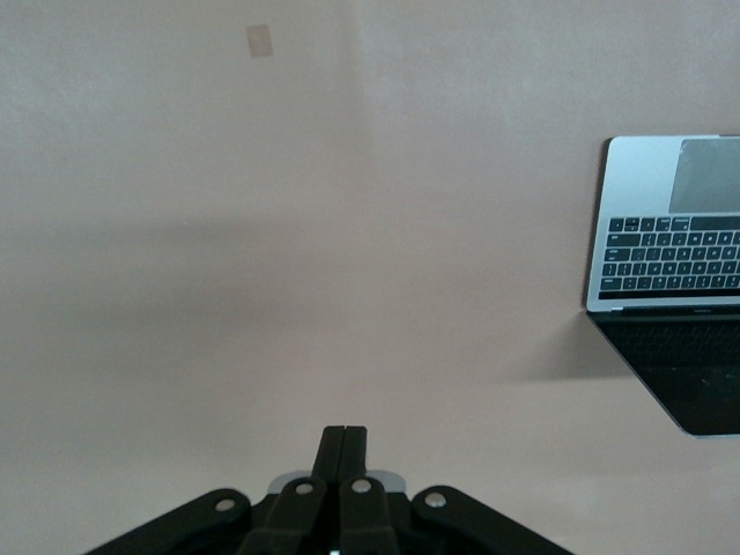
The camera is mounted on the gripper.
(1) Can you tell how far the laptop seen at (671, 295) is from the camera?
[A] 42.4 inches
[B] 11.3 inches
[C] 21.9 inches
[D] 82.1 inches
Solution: C
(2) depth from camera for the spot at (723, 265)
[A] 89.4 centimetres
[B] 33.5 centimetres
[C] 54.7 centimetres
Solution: C
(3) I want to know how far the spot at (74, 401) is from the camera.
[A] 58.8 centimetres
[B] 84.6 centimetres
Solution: A
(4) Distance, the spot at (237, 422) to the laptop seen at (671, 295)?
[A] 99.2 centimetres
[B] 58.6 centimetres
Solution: B
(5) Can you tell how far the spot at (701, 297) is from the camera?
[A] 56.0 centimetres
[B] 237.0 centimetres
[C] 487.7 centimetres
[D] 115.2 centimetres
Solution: A
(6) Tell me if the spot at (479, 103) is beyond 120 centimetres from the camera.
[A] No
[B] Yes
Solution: A
